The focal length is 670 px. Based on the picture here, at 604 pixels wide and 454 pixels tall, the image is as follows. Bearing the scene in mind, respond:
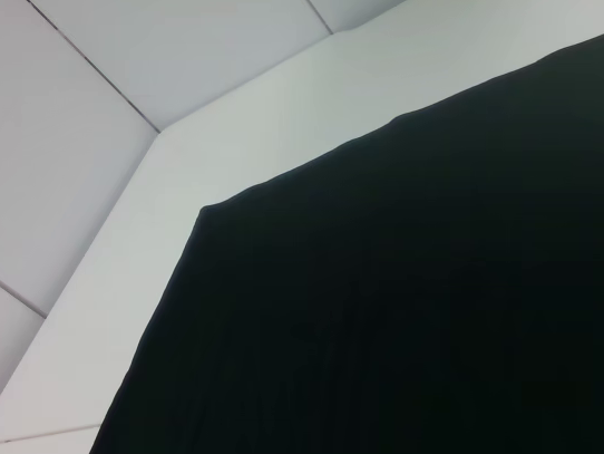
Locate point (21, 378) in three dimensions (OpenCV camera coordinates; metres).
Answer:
(-0.352, 0.191, 0.866)

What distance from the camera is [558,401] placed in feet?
1.173

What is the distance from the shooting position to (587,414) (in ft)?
1.124

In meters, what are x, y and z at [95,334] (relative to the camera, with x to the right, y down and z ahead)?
(-0.245, 0.127, 0.812)

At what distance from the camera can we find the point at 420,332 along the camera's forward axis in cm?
45.5

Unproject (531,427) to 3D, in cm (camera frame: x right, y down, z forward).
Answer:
(12.1, 10.6, 35.8)

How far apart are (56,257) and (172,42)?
37.3 cm

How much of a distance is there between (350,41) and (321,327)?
51.1 cm

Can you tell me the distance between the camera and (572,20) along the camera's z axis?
0.600 m

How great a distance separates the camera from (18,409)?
81.0 centimetres

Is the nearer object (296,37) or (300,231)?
(300,231)

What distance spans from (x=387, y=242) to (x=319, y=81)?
1.356ft

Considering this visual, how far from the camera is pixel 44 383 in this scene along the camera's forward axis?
2.671 feet

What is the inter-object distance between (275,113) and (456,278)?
0.512m

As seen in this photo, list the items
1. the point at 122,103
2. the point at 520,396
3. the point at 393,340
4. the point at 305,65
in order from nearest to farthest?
the point at 520,396 → the point at 393,340 → the point at 305,65 → the point at 122,103

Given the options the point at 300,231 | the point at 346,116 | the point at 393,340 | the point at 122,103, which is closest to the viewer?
the point at 393,340

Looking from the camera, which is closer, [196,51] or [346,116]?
[346,116]

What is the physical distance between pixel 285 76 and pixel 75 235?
404mm

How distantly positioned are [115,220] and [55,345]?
0.795 ft

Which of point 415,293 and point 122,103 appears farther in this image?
point 122,103

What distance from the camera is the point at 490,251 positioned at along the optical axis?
45.3 centimetres

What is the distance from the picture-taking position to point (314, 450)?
1.480 ft

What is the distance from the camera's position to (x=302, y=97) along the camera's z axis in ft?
2.922
